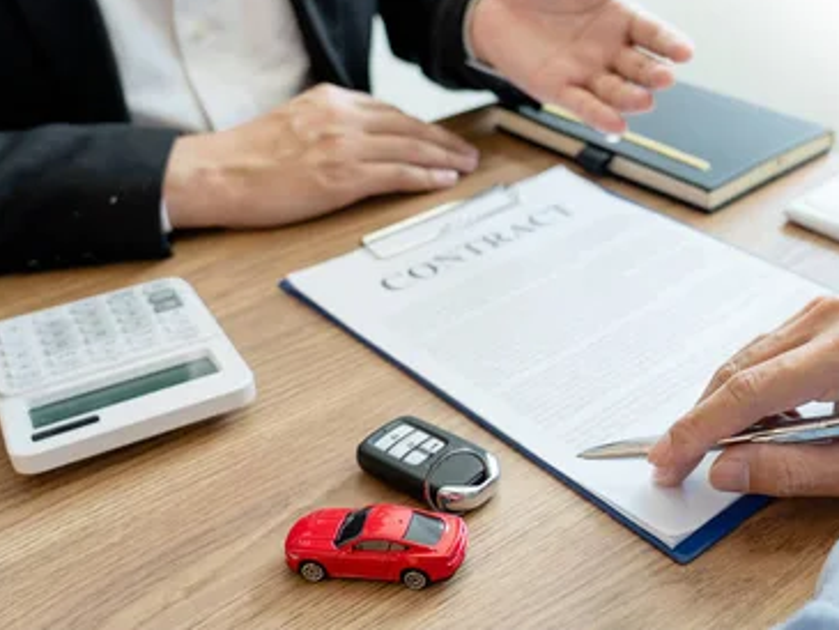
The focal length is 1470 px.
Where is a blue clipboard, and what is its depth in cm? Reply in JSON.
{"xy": [676, 555], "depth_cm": 58.5}
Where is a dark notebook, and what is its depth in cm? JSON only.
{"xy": [688, 132], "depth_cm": 89.0}
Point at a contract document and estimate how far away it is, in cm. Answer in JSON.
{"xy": [568, 334], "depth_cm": 71.1}
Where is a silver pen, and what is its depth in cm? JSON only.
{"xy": [766, 433], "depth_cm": 60.7}
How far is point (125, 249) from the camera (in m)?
0.785
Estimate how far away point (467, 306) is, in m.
0.739
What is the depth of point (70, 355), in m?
0.681
